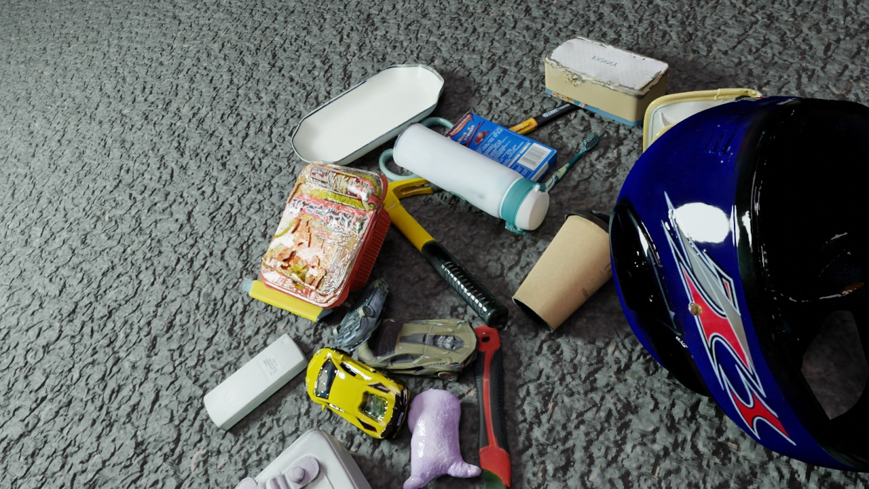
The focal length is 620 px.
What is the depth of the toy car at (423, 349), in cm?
74.1
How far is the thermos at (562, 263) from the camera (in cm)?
72.0
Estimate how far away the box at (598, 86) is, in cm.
89.5
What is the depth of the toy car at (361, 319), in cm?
77.2
